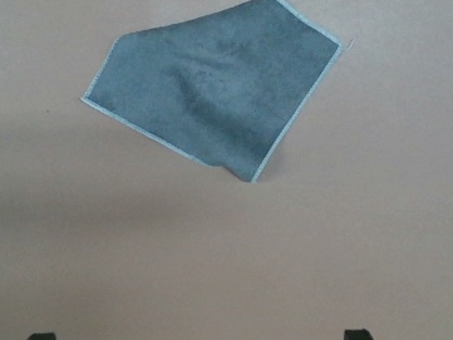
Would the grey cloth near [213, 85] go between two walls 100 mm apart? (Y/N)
N.
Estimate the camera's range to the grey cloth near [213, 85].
60.2 cm.
